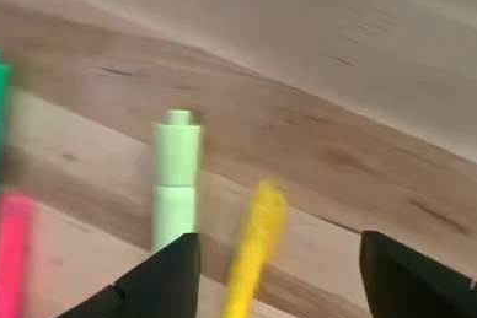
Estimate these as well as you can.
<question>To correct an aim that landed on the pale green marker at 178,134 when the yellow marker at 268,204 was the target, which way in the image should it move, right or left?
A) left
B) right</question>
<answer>B)</answer>
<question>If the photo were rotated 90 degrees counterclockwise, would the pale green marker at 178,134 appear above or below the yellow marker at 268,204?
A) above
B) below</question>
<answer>B)</answer>
